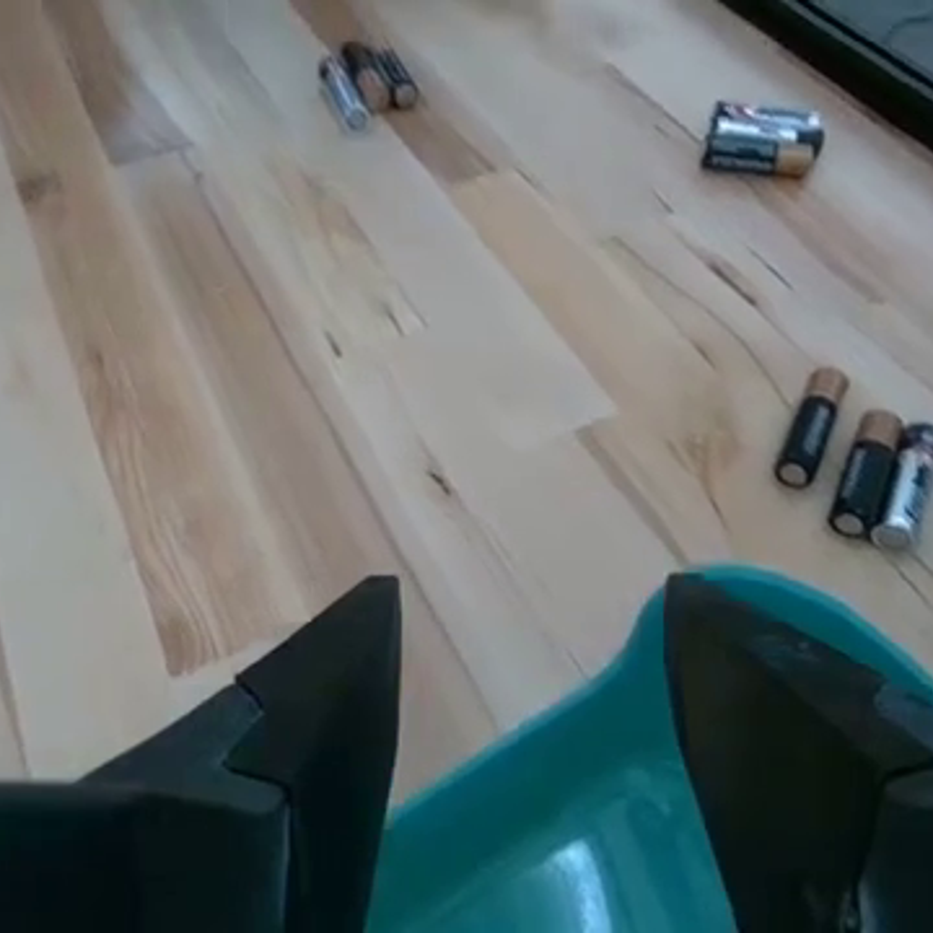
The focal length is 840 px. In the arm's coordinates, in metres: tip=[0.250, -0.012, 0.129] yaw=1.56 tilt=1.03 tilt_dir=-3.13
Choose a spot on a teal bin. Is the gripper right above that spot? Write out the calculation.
Teal bin: at (553, 843)
Going straight down, the gripper lands at: (509, 863)
Error right in the image ≈ 0.012 m
Error up in the image ≈ 0.005 m
Image right, in the arm's axes = (cos(yaw), sin(yaw)) = (cos(1.56), sin(1.56)) = (0.011, 1.000)
Image up, in the arm's axes = (-sin(yaw), cos(yaw)) = (-1.000, 0.011)
Move = error right · image right + error up · image up = 0.012 · (0.011, 1.000) + 0.005 · (-1.000, 0.011) = (-0.005, 0.012) m
Target = tip + move = (0.250, -0.012) + (-0.005, 0.012) = (0.245, 0.000) m
Length of the move = √((-0.005)² + 0.012²) = 0.013 m
Lined up (within 0.02 m)? 0.013 < 0.02, so yes
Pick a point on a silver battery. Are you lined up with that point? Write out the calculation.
Silver battery: at (351, 112)
Going straight down, the gripper lands at: (509, 863)
Error right in the image ≈ -0.063 m
Error up in the image ≈ 0.333 m
Image right, in the arm's axes = (cos(yaw), sin(yaw)) = (cos(1.56), sin(1.56)) = (0.011, 1.000)
Image up, in the arm's axes = (-sin(yaw), cos(yaw)) = (-1.000, 0.011)
Move = error right · image right + error up · image up = -0.063 · (0.011, 1.000) + 0.333 · (-1.000, 0.011) = (-0.334, -0.059) m
Target = tip + move = (0.250, -0.012) + (-0.334, -0.059) = (-0.084, -0.071) m
Length of the move = √((-0.334)² + (-0.059)²) = 0.339 m
Lined up (within 0.02 m)? 0.339 ≥ 0.02, so no
